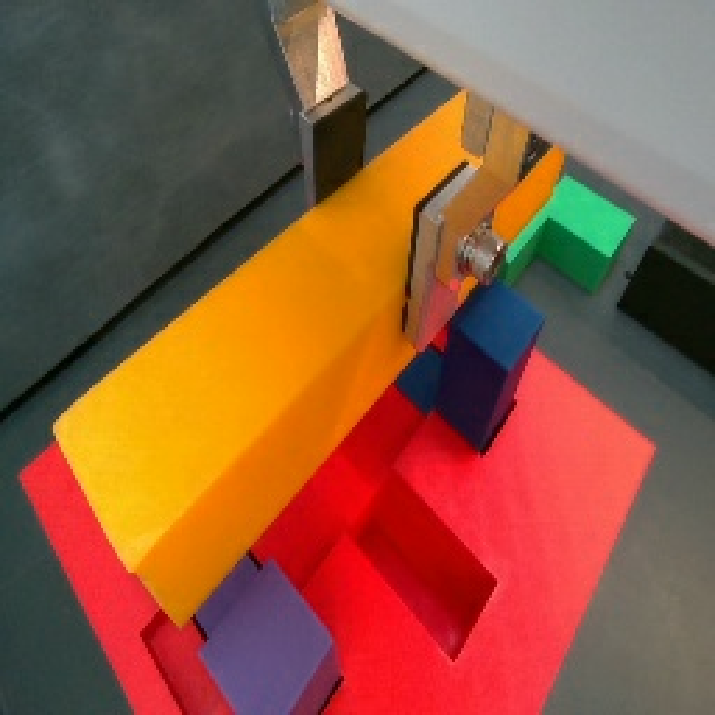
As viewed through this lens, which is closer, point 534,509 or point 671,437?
point 534,509

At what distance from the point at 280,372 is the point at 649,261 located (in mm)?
300

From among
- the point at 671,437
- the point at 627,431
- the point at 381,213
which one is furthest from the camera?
the point at 671,437

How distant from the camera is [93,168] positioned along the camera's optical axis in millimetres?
318

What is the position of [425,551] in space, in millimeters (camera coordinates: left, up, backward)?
(-41, -76, -232)

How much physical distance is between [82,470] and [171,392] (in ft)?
0.074

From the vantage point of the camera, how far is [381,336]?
4.95 inches

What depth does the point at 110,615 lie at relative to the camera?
0.617ft

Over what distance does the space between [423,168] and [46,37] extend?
0.303m

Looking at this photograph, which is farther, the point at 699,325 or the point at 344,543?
the point at 699,325

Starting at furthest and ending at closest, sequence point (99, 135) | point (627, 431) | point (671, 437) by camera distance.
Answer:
point (99, 135) > point (671, 437) > point (627, 431)

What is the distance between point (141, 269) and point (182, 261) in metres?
0.037

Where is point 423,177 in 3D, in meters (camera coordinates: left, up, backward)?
(-0.025, 0.047, -0.149)

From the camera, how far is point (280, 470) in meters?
0.114

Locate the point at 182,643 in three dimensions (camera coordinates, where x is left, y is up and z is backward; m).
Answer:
(0.074, -0.095, -0.194)

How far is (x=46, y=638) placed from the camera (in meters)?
0.235

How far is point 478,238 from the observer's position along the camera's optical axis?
0.105m

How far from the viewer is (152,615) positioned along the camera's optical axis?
7.42 inches

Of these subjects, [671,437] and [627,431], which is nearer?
[627,431]

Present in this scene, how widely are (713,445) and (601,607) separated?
12.3cm

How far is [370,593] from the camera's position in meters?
0.192

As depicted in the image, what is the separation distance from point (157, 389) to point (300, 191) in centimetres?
32.0

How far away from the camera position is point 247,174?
380mm
